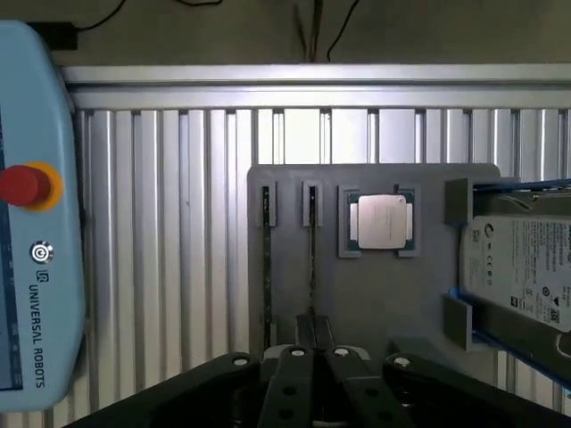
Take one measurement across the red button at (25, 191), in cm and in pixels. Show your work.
Real size ≈ 2.8 cm
Edges: (25, 166), (25, 206)
Size in pixels = 206 - 166 = 40 px
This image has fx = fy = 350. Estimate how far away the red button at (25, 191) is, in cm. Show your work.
Depth = focal length * real size / size in pixels = 350 * 2.8 / 40 = 24.5 cm
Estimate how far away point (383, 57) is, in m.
1.110
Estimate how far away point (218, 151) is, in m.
0.294
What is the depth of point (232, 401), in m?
0.096
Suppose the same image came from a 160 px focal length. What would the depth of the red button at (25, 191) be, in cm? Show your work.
Depth = focal length * real size / size in pixels = 160 * 2.8 / 40 = 11.2 cm
